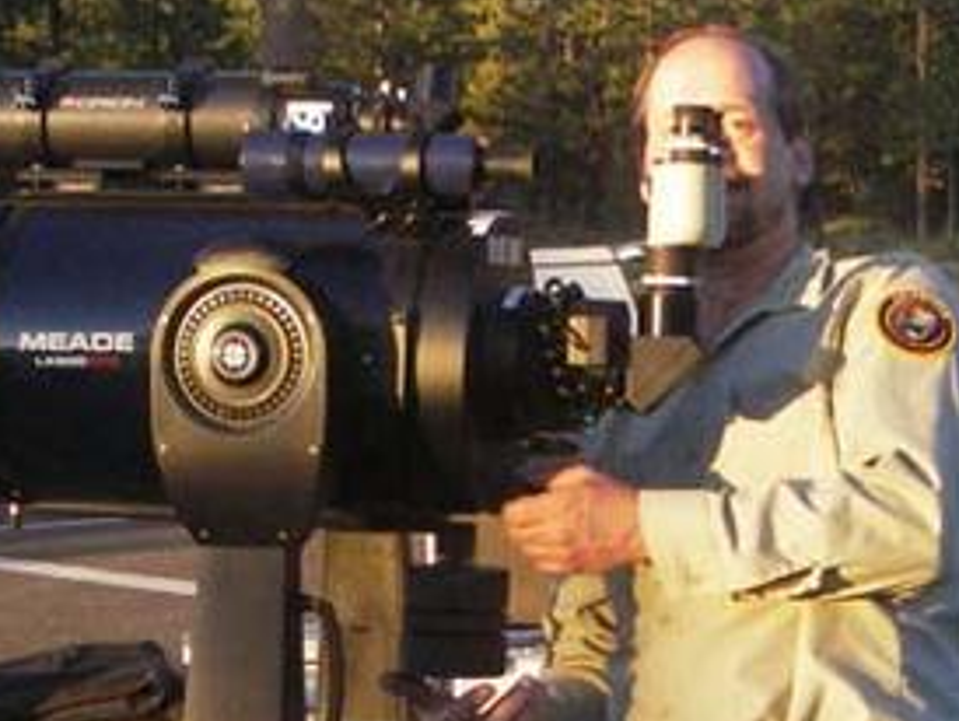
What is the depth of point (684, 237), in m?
2.166
